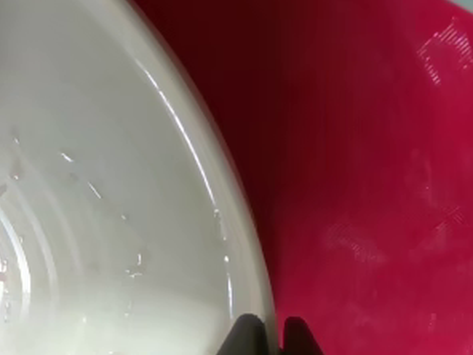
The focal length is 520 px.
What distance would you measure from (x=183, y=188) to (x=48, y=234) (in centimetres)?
3.4

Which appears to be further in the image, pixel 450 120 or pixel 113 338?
pixel 113 338

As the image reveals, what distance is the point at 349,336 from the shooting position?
106 mm

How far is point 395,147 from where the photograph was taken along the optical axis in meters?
0.09

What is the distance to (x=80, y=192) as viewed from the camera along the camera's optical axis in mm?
106

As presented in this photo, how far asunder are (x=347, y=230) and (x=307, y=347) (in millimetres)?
26

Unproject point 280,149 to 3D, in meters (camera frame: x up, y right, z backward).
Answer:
(0.005, 0.008, -0.096)

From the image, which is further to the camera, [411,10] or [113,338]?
[113,338]

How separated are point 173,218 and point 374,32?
0.05 m

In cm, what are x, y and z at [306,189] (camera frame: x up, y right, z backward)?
(-0.2, 1.3, -9.7)

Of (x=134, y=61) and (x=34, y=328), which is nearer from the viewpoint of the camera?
(x=134, y=61)

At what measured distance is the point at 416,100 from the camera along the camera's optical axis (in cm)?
8.5

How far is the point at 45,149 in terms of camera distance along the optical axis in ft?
0.34

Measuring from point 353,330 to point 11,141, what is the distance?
0.08m

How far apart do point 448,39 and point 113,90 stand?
59 mm

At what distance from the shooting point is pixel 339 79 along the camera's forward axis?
0.288 ft

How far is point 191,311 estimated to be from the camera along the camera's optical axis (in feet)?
0.36

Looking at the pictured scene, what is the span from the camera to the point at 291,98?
0.300 feet

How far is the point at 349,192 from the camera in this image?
0.10m

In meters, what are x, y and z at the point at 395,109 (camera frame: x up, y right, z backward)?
(0.012, 0.027, -0.087)

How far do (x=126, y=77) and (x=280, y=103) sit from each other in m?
0.03
